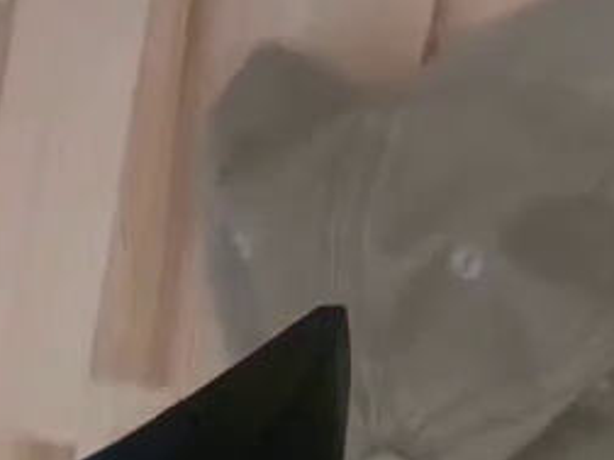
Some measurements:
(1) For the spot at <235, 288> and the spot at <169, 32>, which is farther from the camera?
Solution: spot at <169, 32>
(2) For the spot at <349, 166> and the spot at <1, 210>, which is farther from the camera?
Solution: spot at <1, 210>
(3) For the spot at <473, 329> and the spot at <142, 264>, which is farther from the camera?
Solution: spot at <142, 264>
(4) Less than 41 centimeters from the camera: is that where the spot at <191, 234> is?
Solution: yes
